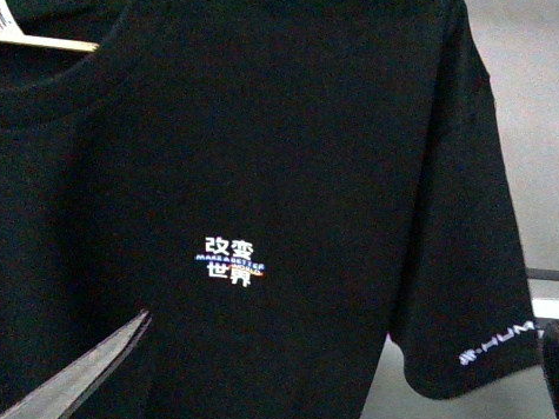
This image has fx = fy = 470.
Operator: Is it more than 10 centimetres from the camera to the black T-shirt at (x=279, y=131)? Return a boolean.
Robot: true
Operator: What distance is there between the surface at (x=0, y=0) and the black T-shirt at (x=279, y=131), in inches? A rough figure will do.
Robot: It comes to 6 inches.
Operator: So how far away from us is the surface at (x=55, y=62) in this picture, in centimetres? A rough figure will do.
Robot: 26 centimetres or so.
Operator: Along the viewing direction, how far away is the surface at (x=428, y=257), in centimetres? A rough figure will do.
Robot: Maybe 31 centimetres.
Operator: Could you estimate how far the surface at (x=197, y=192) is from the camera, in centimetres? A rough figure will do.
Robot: It's 29 centimetres away.
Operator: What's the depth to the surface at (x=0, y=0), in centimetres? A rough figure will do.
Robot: Its depth is about 24 centimetres.
